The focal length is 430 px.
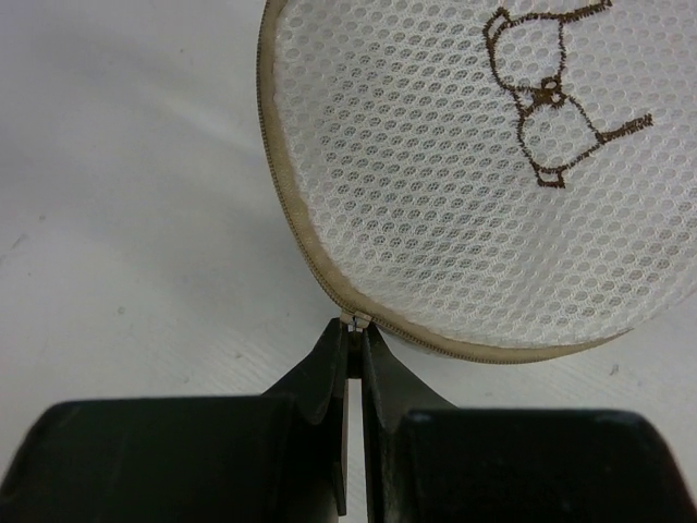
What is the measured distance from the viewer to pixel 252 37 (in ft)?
0.997

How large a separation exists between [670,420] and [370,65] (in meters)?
0.248

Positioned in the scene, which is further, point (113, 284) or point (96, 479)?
point (113, 284)

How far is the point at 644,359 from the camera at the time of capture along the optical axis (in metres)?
0.241

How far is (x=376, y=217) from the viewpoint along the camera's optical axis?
128 millimetres

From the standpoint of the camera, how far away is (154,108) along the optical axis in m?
0.302

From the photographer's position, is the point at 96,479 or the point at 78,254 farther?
the point at 78,254

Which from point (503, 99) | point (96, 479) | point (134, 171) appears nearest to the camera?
point (96, 479)

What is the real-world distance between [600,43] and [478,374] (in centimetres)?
17.9

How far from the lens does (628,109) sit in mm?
125

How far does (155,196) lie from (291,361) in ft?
0.480

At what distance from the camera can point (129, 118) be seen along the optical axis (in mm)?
303

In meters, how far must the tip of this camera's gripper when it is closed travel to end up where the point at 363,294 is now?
0.024

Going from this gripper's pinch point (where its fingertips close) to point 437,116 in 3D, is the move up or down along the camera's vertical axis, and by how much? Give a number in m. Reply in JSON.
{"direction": "up", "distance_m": 0.062}

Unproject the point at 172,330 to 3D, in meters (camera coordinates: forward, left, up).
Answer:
(0.273, 0.118, -0.040)

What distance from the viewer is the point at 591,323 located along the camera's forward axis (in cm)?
13.1

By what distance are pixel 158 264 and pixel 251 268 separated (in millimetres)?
64

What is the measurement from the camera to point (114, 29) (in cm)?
31.7

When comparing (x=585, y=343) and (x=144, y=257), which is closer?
(x=585, y=343)

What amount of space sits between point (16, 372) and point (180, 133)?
0.192 metres

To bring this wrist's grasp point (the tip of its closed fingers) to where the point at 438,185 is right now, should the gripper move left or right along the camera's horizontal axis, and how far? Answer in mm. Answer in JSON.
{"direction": "right", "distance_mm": 25}

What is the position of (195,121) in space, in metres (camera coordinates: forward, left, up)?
(0.297, 0.113, 0.102)

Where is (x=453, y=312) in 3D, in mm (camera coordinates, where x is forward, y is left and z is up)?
(129, -29, -13)

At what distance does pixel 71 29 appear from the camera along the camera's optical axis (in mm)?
321

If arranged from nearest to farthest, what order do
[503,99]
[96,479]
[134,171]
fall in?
[96,479], [503,99], [134,171]

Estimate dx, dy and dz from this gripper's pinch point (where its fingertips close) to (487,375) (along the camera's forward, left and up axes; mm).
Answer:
(99, -77, -44)

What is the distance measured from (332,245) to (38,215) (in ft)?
0.908
